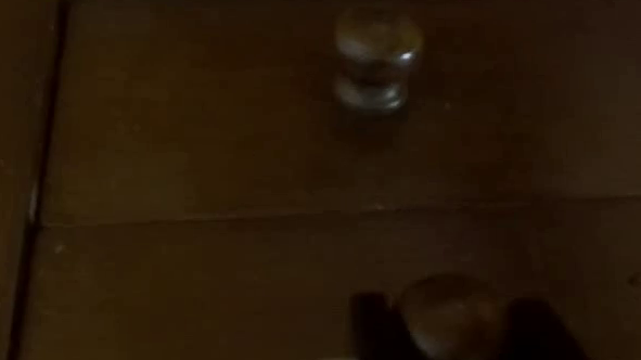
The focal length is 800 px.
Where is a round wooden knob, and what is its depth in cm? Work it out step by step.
Pixel: (377, 34)
Edge pixels: (379, 10), (379, 113)
Span in pixels = 113 - 10 = 103 px
Real span ~ 2.9 cm
Depth = focal length * real span / span in pixels = 800 * 2.9 / 103 = 22.5 cm
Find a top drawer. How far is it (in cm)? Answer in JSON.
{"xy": [638, 88], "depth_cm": 24.9}
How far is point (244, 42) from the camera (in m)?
0.25
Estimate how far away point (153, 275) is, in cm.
19.5
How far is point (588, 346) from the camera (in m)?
0.19
